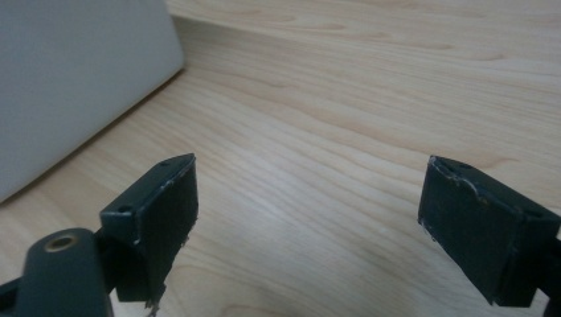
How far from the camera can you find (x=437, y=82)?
18.5cm

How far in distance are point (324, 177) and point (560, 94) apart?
0.149 m

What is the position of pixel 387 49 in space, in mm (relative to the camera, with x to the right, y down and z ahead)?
(81, -82, 216)

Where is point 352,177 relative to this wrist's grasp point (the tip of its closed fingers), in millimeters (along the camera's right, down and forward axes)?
(27, 3, 31)

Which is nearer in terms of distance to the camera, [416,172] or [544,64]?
[416,172]

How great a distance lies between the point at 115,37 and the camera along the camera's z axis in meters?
0.167

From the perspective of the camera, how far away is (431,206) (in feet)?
0.287

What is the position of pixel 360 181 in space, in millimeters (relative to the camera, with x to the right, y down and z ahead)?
(40, 12, 142)

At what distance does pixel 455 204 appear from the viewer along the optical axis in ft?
0.255

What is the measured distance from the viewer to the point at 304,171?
0.150 m

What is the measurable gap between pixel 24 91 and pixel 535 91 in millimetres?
277

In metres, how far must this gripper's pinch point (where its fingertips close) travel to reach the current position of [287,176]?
0.036

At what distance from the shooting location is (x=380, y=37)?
0.228 metres

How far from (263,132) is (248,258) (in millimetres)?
76

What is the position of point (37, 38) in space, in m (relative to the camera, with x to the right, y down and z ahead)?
(-0.115, -0.056, 0.135)

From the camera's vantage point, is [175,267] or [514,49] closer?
[175,267]

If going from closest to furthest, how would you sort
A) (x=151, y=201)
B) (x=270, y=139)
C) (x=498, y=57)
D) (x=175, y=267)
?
(x=151, y=201) → (x=175, y=267) → (x=270, y=139) → (x=498, y=57)

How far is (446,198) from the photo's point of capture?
81 mm

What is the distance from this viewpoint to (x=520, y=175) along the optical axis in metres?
0.135

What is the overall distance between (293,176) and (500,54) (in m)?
0.174

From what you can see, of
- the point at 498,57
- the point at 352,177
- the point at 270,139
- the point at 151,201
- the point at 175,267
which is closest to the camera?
the point at 151,201

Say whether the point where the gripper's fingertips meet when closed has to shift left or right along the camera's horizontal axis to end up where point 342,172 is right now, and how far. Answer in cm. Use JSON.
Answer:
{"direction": "right", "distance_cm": 2.3}

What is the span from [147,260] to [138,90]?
15.9 cm

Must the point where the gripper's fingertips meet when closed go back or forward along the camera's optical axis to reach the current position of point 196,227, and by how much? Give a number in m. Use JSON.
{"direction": "forward", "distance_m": 0.022}

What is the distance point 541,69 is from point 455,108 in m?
0.071

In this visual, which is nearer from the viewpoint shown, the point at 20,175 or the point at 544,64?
the point at 20,175

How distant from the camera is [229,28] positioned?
26.6 cm
